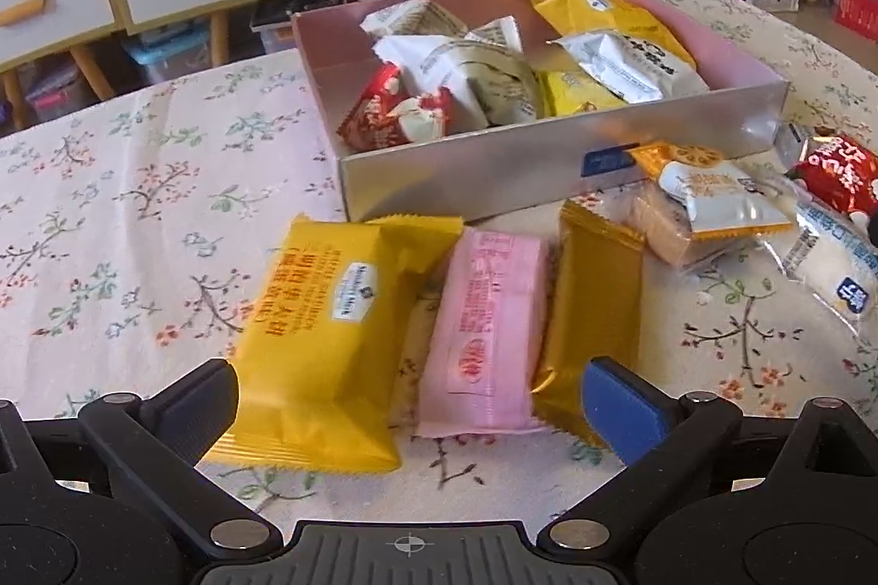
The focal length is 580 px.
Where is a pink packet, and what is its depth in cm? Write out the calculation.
Location: (485, 334)
Edge pixels: (433, 332), (543, 336)
Size in pixels = sqrt((543 - 433)**2 + (336 - 332)**2) = 110 px
Real size ~ 3.6 cm
Depth = focal length * real size / size in pixels = 580 * 3.6 / 110 = 19.0 cm
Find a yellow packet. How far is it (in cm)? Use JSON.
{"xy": [326, 334], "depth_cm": 17.3}
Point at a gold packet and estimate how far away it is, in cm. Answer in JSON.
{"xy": [593, 311], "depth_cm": 19.3}
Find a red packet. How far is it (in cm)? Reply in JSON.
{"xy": [845, 171], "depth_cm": 22.7}
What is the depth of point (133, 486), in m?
0.066
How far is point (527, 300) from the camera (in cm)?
19.3
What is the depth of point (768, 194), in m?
0.222
